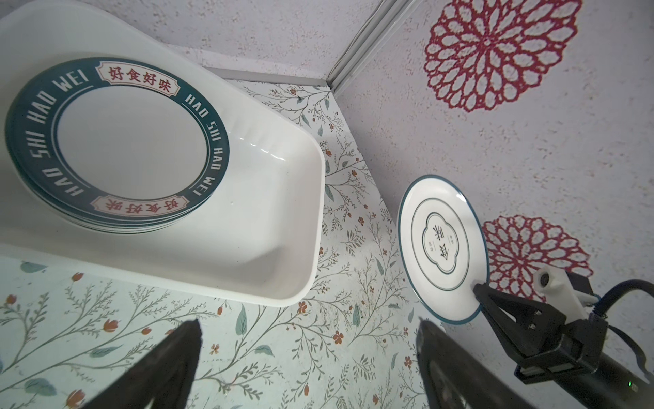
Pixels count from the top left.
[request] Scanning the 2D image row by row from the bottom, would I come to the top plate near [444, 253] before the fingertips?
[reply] No
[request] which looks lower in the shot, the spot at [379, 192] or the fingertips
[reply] The fingertips
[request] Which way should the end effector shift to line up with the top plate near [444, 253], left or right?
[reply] Right
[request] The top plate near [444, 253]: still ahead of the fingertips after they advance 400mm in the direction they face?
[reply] No
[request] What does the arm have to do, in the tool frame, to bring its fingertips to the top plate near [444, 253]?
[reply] 174mm right, then 103mm down, then 176mm forward
